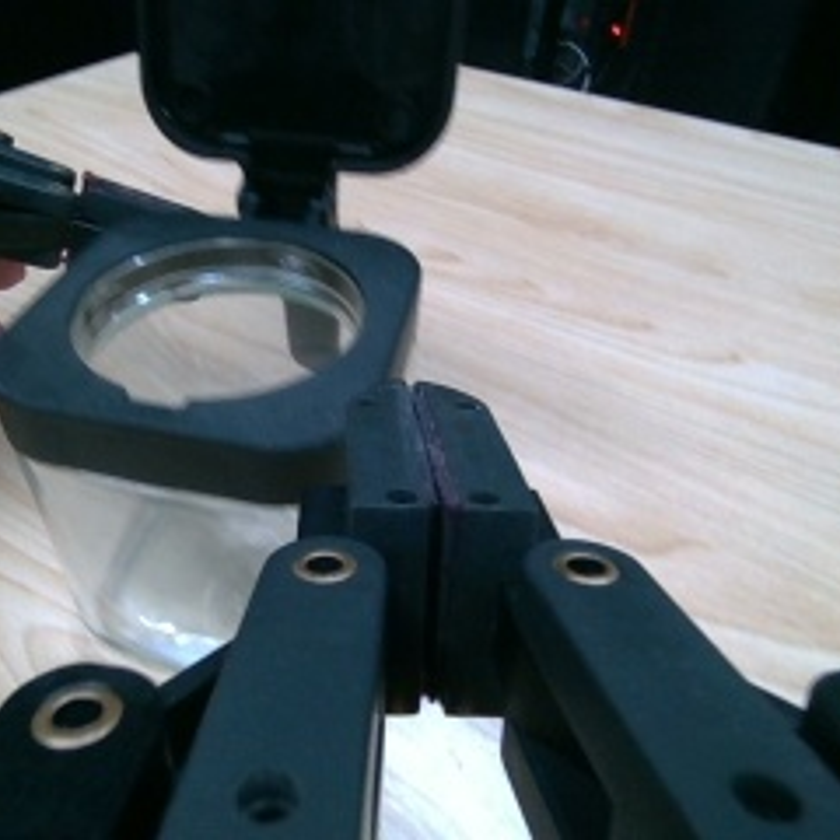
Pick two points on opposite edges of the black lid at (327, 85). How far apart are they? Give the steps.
Actual span ≈ 6.5 cm
Endpoints: (145, 85), (453, 85)
Apparent span = 453 - 145 = 308 px
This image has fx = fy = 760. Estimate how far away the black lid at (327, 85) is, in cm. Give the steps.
Depth = focal length × actual span / apparent span = 760 × 6.5 / 308 = 16.0 cm
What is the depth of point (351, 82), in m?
0.157
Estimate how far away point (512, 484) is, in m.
0.083
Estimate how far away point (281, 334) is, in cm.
15.6
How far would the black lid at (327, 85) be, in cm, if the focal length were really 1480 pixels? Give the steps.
Depth = focal length × actual span / apparent span = 1480 × 6.5 / 308 = 31.2 cm
